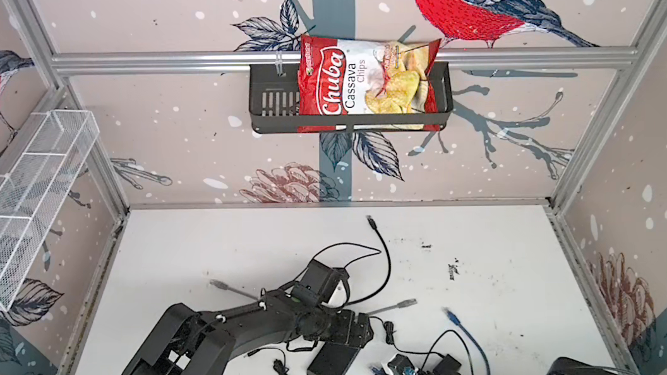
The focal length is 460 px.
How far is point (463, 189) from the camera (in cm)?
127.4
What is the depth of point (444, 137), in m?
1.159
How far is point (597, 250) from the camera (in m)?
1.126
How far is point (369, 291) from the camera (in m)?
1.061
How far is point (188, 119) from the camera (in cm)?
110.5
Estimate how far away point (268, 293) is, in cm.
71.9
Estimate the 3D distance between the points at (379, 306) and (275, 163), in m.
0.463
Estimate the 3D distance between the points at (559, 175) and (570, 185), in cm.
3.8
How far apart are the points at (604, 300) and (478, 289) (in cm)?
31.3
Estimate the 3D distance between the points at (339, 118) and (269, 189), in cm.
40.1
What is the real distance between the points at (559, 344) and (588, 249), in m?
0.330
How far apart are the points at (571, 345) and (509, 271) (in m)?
0.218
